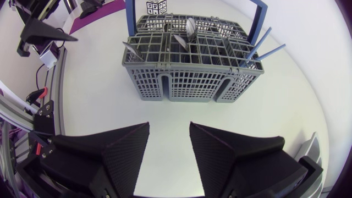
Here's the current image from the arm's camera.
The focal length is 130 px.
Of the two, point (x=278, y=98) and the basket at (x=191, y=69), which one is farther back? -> Point (x=278, y=98).
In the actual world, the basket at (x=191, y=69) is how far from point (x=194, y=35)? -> Approx. 5.9 centimeters.
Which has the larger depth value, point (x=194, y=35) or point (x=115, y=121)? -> Point (x=115, y=121).
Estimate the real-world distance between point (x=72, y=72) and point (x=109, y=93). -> Approx. 18.8 centimeters.
